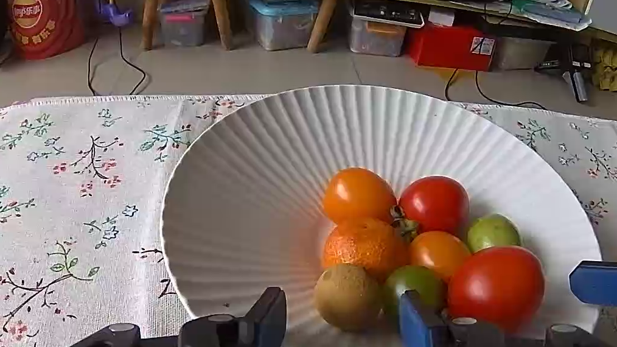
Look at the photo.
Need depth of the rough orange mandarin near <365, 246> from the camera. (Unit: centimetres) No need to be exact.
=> That's 19 cm.
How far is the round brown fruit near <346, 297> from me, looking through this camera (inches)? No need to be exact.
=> Close to 7 in.
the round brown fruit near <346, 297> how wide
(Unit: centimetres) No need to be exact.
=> Maybe 3 cm.
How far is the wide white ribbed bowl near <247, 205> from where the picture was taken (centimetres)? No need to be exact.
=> Around 22 cm.
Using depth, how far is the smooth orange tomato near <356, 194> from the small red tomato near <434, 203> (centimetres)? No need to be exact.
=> 4 cm
